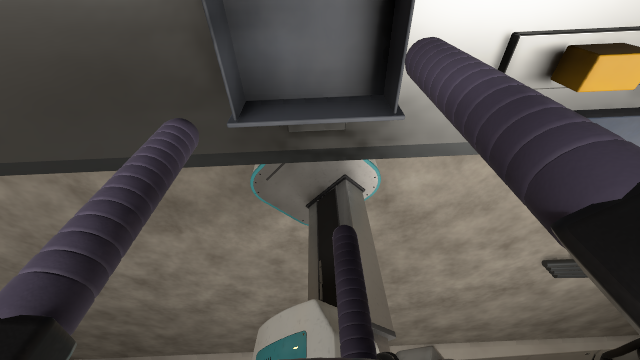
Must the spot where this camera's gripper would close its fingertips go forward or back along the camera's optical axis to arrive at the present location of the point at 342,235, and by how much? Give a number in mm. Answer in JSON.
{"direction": "forward", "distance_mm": 25}

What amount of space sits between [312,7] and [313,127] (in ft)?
0.343

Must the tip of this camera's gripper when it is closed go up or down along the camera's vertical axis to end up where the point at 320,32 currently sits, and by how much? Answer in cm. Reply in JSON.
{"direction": "up", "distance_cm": 12.2}

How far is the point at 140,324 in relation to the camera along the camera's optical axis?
2690 mm

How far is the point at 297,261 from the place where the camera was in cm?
201.7

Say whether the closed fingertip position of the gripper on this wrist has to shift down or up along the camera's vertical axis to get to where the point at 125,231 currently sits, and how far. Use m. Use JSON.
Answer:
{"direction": "down", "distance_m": 0.031}

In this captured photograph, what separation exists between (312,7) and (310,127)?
10.5 centimetres

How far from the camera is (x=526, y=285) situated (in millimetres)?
2375

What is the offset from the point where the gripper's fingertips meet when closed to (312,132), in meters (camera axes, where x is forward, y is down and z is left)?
(0.183, -0.044, 0.007)

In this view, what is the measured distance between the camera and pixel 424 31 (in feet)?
0.834

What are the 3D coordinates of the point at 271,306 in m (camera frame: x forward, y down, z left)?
(2.506, 1.234, 0.473)

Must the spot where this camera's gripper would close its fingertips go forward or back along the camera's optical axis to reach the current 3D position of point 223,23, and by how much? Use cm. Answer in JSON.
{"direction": "forward", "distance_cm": 7.9}

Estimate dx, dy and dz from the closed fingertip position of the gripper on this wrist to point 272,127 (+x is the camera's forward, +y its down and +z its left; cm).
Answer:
(17.7, -4.9, 5.6)

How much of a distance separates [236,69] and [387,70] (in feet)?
0.490

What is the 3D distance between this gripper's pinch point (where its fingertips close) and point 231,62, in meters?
0.154

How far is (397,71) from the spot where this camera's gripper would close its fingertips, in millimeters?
138

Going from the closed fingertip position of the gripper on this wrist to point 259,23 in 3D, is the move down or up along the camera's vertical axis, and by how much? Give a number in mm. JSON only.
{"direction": "up", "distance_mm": 126}

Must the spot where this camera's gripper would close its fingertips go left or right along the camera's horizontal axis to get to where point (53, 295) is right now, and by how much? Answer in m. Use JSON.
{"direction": "left", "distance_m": 0.057}

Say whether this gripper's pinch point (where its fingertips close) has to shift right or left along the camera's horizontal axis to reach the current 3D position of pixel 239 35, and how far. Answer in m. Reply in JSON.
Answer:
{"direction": "left", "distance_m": 0.072}

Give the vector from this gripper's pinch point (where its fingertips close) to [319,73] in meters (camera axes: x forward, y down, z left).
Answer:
(0.123, -0.093, -0.002)
